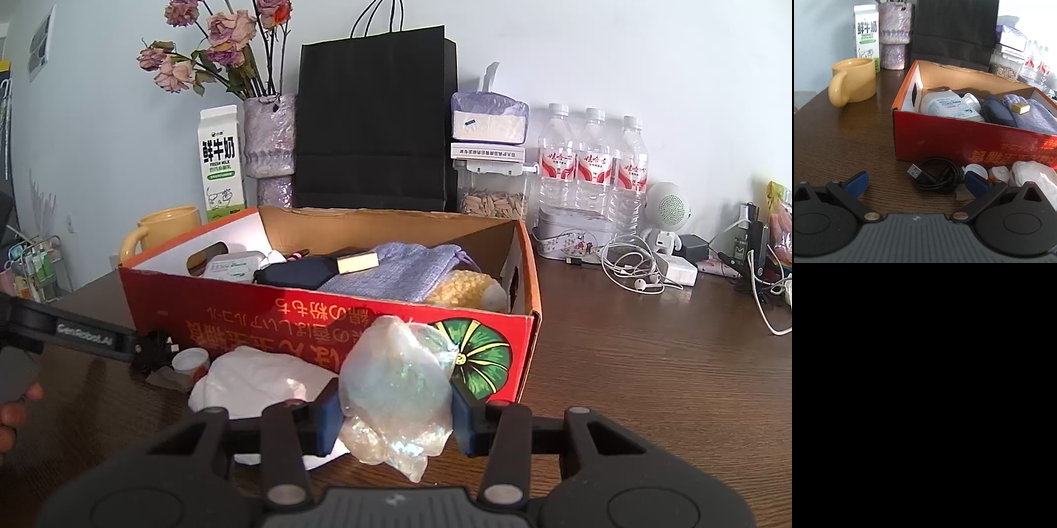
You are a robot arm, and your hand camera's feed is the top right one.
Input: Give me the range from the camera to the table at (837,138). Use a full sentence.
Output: The range from the camera to the table at (837,138) is 200 millimeters.
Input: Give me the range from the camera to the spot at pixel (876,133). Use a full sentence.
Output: The range from the camera to the spot at pixel (876,133) is 216 millimeters.
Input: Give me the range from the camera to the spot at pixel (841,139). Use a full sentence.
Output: The range from the camera to the spot at pixel (841,139) is 198 millimeters.
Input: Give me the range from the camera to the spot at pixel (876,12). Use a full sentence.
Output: The range from the camera to the spot at pixel (876,12) is 328 millimeters.
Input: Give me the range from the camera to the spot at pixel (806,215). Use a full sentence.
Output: The range from the camera to the spot at pixel (806,215) is 44 millimeters.
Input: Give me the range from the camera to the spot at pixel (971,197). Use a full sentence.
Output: The range from the camera to the spot at pixel (971,197) is 147 millimeters.
